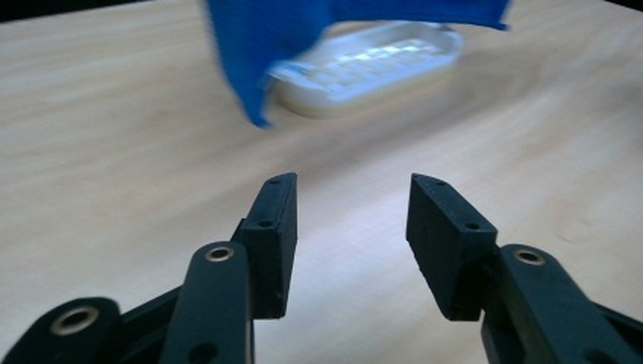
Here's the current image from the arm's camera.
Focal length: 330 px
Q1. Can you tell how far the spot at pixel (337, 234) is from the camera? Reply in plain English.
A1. The spot at pixel (337, 234) appears at a camera distance of 17 centimetres.

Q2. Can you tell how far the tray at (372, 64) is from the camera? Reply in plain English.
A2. The tray at (372, 64) appears at a camera distance of 27 centimetres.

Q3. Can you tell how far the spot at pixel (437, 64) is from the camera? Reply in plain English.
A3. The spot at pixel (437, 64) appears at a camera distance of 27 centimetres.

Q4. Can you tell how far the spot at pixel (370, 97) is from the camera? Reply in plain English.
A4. The spot at pixel (370, 97) appears at a camera distance of 25 centimetres.

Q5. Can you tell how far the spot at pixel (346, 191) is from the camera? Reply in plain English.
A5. The spot at pixel (346, 191) appears at a camera distance of 19 centimetres.

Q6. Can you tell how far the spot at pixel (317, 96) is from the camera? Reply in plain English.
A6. The spot at pixel (317, 96) appears at a camera distance of 23 centimetres.

